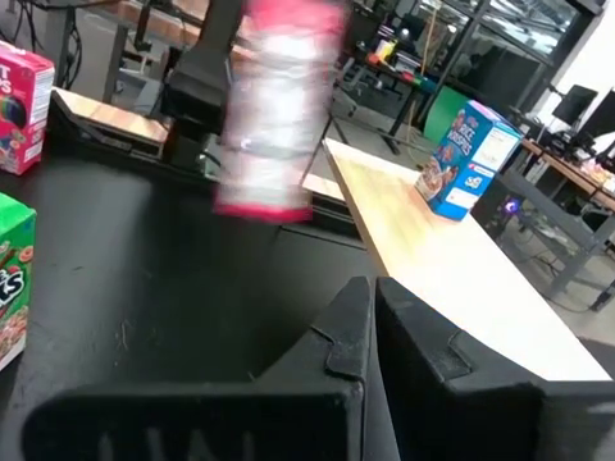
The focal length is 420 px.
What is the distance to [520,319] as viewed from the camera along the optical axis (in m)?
0.351

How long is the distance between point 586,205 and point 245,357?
3729mm

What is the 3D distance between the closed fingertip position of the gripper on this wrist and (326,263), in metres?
0.474

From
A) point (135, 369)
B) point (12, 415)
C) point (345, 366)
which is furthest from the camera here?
point (135, 369)

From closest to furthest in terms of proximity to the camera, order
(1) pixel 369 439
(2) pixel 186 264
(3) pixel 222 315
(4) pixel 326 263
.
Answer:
(1) pixel 369 439 < (3) pixel 222 315 < (2) pixel 186 264 < (4) pixel 326 263

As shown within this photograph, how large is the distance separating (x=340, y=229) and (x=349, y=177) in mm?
222

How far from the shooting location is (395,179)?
1.693ft

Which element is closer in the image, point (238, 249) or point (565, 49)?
point (238, 249)

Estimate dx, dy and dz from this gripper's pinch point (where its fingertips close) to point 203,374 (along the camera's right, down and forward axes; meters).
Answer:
(-0.106, 0.103, 0.248)

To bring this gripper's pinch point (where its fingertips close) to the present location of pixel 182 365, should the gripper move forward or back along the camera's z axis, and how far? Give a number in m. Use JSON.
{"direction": "forward", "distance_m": 0.248}

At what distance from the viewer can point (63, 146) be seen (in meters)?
0.550

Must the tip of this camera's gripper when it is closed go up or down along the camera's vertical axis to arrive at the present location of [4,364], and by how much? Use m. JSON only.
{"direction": "down", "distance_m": 0.073}

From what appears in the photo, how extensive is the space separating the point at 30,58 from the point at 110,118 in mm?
210

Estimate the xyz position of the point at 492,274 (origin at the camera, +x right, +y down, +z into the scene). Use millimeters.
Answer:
(185, 44, 402)

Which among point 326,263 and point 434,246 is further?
point 326,263

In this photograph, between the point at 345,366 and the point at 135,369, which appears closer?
the point at 345,366

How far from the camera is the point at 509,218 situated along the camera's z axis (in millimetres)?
3411

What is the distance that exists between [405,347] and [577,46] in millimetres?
5148

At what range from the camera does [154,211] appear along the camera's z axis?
0.519 metres

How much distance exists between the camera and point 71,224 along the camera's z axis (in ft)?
1.454

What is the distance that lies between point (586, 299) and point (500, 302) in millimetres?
3548

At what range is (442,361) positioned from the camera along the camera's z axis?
2.46 inches

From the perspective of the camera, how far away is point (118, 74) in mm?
2461

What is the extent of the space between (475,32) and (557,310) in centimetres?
297.6

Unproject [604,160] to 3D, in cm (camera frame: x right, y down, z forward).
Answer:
(239.6, -56.4, 315.0)

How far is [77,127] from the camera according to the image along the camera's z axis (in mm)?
543

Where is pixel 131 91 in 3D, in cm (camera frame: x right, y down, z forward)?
(-102.6, -81.5, 250.9)
